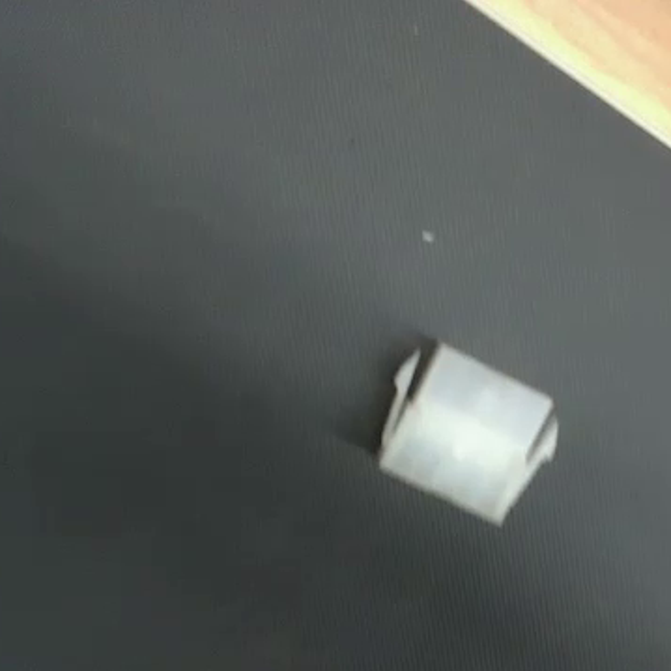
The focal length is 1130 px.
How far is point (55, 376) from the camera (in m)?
0.211
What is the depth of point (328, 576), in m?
0.223
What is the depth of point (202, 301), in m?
0.210
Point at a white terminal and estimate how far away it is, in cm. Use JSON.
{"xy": [464, 432], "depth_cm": 21.2}
